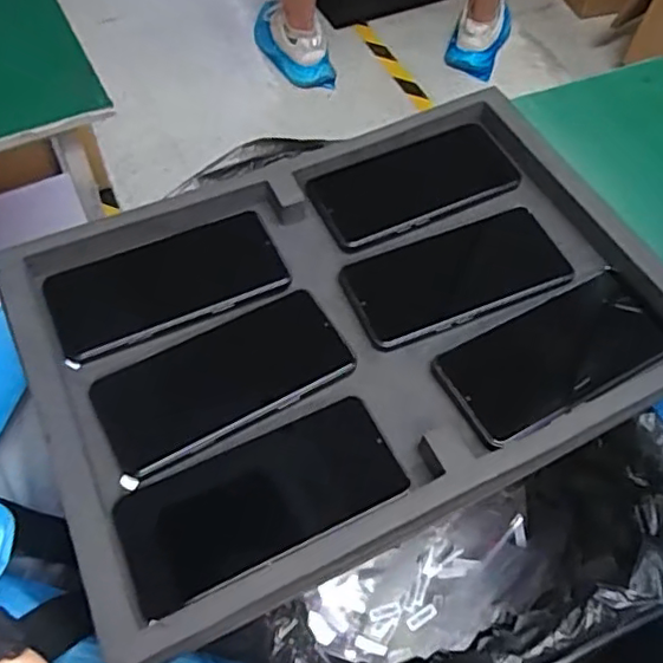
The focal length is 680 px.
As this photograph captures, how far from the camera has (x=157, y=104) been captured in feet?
5.02

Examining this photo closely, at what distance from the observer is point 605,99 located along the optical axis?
86.5 cm

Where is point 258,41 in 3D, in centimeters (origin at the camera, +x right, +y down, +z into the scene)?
(-17.8, -70.5, 161.4)

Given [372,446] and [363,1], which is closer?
[372,446]

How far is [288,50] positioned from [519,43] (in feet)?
1.93

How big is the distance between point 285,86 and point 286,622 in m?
1.36

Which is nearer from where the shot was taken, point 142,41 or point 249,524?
point 249,524

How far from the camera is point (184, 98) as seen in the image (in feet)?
5.11

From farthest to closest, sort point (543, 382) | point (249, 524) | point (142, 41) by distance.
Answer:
point (142, 41) > point (543, 382) > point (249, 524)

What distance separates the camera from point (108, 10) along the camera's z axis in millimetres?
1735

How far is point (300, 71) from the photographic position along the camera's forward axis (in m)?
1.55

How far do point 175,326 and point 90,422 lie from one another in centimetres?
8.6

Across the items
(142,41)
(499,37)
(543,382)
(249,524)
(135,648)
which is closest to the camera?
(135,648)

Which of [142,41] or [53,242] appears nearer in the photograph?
[53,242]

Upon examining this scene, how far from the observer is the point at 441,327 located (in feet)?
1.56

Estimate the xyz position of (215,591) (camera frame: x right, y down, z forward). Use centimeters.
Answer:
(-6.2, 13.9, 36.9)

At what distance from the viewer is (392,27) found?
1810mm

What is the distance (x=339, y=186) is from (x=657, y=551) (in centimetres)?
34.7

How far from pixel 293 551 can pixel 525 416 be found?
0.548 feet

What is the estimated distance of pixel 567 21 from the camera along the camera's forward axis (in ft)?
5.73

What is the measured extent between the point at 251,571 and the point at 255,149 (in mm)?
376

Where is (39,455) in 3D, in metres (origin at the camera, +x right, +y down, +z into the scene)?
(-0.225, 0.095, 0.528)

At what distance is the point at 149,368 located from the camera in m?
0.46
